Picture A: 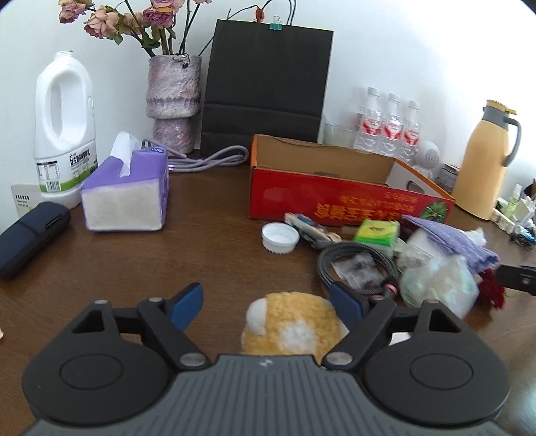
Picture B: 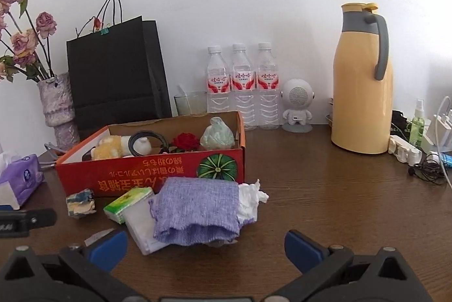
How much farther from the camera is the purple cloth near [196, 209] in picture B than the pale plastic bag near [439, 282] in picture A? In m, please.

0.060 m

